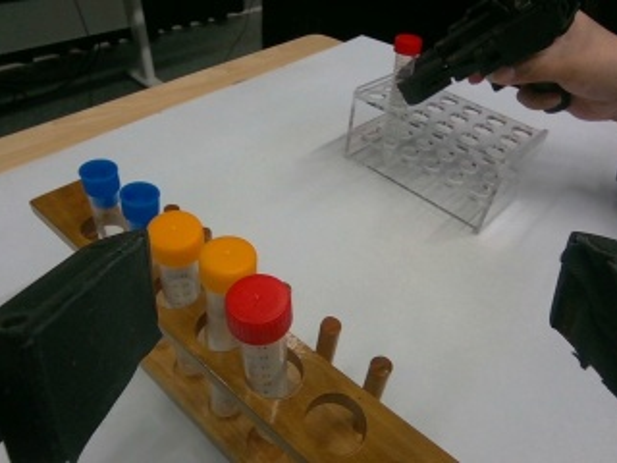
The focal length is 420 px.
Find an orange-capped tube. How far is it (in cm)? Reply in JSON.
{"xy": [174, 228], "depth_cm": 16.0}
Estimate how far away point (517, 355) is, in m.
0.27
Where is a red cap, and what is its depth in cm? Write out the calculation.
Pixel: (259, 294)
Edges: (259, 274), (259, 344)
Apparent size = 344 - 274 = 70 px
True size: about 2.2 cm
Distance from the camera = focal length * true size / apparent size = 420 * 2.2 / 70 = 13.2 cm
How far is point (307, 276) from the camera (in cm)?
31.0
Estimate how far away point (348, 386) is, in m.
0.16
